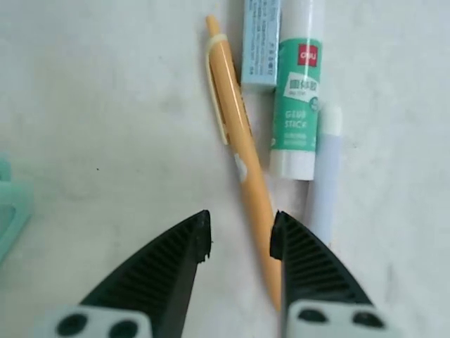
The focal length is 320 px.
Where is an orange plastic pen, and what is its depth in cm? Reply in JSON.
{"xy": [240, 134], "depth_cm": 14.2}
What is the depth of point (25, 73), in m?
0.147
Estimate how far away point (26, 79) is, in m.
0.147
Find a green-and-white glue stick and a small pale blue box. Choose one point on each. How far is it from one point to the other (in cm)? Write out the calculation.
Green-and-white glue stick: at (296, 106), depth ~ 13.2 cm
Small pale blue box: at (260, 42), depth ~ 13.4 cm
Gap in the image plane ~ 3.1 cm
Depth gap = 13.4 - 13.2 = 0.2 cm
Straight-line distance = sqrt(gap in the image plane**2 + depth gap**2) = sqrt(3.1**2 + 0.2**2) = 3.1 cm
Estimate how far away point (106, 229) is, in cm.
15.0
